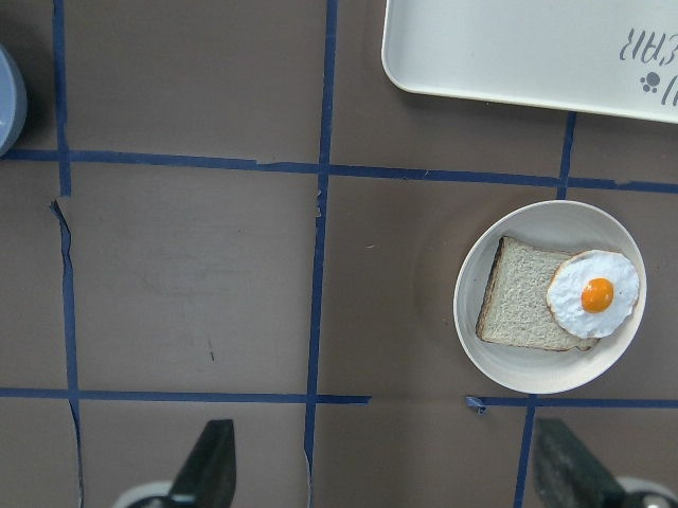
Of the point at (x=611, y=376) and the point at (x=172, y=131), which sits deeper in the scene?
The point at (x=611, y=376)
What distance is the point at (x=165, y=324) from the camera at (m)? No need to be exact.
~0.49 metres
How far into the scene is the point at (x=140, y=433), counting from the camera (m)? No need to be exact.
~0.51 metres
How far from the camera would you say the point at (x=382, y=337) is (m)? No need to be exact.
~0.51 metres
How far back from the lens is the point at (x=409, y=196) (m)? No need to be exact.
~0.49 metres
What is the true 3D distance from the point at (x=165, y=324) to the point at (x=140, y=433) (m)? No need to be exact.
~0.12 metres
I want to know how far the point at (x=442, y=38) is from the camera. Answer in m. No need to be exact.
~0.46 metres
